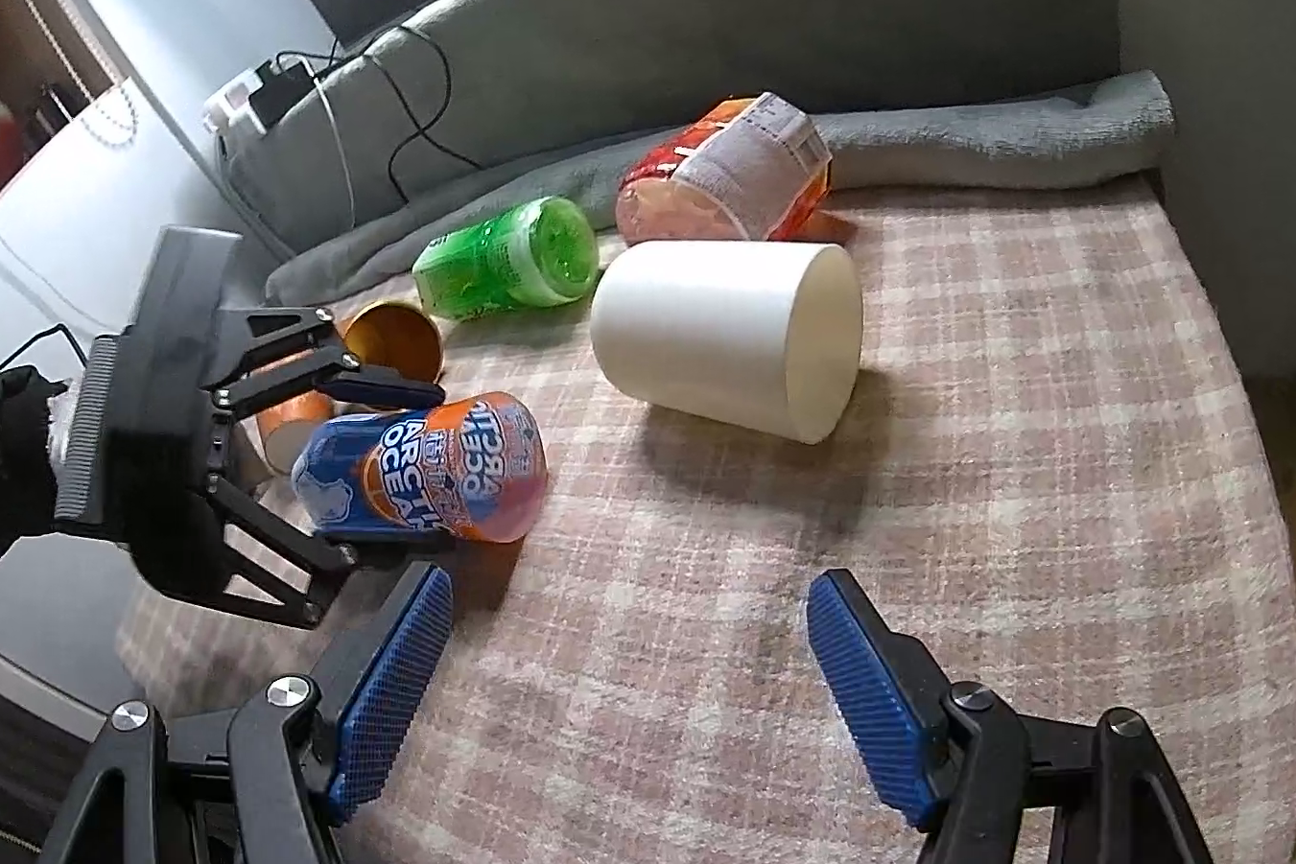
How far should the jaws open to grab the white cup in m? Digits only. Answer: 0.066
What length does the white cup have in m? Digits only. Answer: 0.110
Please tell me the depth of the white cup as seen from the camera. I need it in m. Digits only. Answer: 0.196
